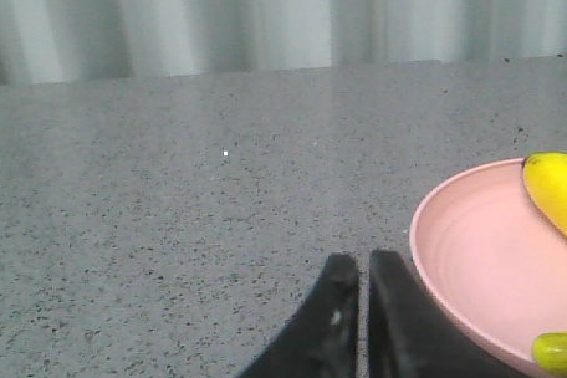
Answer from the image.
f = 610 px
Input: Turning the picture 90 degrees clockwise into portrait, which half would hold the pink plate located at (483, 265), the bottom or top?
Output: Bottom
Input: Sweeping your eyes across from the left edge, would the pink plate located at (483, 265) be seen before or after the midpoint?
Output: After
